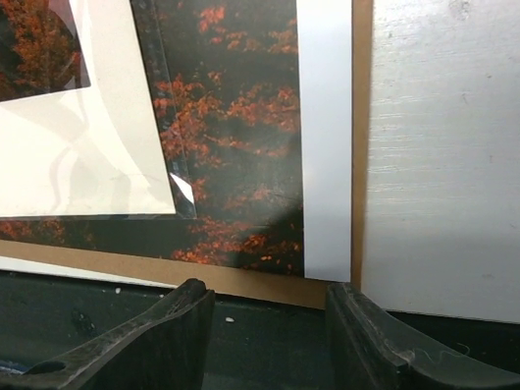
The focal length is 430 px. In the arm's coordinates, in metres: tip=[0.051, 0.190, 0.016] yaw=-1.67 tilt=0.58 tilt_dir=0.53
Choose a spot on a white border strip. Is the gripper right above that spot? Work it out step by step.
White border strip: at (332, 87)
Where the gripper would land: (277, 273)
Offset right in the image ≈ 0.017 m
Offset up in the image ≈ 0.066 m
Image right, in the arm's axes = (cos(yaw), sin(yaw)) = (cos(-1.67), sin(-1.67)) = (-0.099, -0.995)
Image up, in the arm's axes = (-sin(yaw), cos(yaw)) = (0.995, -0.099)
Move = offset right * image right + offset up * image up = 0.017 * (-0.099, -0.995) + 0.066 * (0.995, -0.099) = (0.064, -0.023) m
New position = tip + move = (0.051, 0.190) + (0.064, -0.023) = (0.115, 0.167) m
Length of the move = sqrt(0.064^2 + (-0.023)^2) = 0.068 m
Lined up (within 0.02 m)? 0.068 >= 0.02, so no
